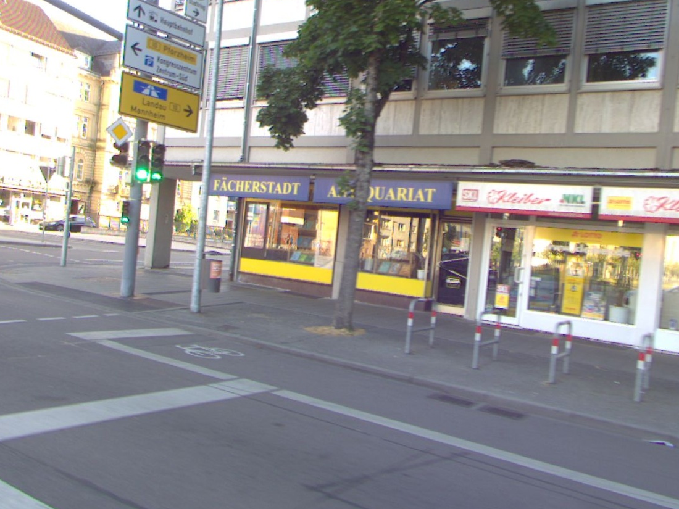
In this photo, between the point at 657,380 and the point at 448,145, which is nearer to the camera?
the point at 657,380

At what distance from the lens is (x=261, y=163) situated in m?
17.3

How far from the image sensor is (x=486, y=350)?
10.3m

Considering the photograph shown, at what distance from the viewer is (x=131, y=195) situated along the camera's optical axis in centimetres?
6826

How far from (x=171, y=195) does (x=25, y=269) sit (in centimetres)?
505

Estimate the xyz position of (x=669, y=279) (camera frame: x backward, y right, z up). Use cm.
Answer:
(-1210, 659, -49)

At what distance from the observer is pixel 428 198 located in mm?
12698

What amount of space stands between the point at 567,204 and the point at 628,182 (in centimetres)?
108

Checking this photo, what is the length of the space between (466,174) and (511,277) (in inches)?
147

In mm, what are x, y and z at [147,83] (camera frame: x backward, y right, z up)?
(-12621, -3953, 3397)

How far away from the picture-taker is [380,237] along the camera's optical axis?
51.4 ft

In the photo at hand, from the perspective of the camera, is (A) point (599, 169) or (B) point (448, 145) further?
(B) point (448, 145)

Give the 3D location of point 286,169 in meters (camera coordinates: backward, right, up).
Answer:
(-14.41, -1.26, 1.94)

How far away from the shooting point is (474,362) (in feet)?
29.8

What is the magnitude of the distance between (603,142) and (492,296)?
413cm

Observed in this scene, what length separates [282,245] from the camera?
18.6 m

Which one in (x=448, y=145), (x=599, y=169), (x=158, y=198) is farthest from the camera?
(x=158, y=198)

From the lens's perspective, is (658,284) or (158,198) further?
(158,198)

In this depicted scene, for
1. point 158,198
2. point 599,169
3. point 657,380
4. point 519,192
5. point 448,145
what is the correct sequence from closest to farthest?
point 657,380, point 519,192, point 599,169, point 448,145, point 158,198

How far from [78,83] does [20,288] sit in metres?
57.8

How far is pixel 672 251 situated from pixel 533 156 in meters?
3.32

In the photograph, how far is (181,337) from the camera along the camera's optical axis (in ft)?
30.0

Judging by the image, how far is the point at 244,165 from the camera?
14967 millimetres
